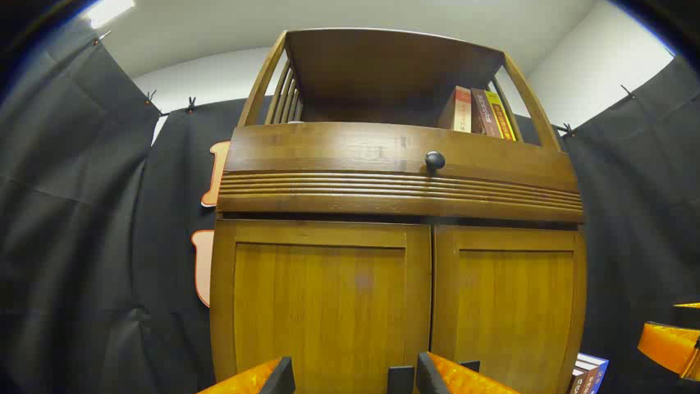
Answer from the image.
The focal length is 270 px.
### What's the depth to point <346, 257>? Reply in plain English.
Depth: 30.9cm.

### Tell me the distance from the camera to point <229, 76>. Reply in plain English.
Around 128.6cm.

### Which object lies further away from the lens, point <542, 362> or point <455, 383>? Reply in plain English.
Point <542, 362>, it's more distant.

### Judging from the image, how far is point <346, 257> from point <229, 76>? Reply in plain English.
It comes to 150.9cm.

### Is distance camera to point <277, 367> smaller than 19cm?
Yes.

### What depth would a depth sensor at the camera report for point <353, 280>? Reply in plain English.
Point <353, 280> sits about 30.0cm away.

